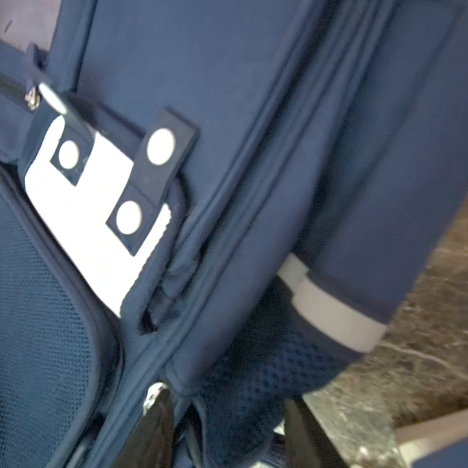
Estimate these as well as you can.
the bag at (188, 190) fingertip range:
6.8 cm
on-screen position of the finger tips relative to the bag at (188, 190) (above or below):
below
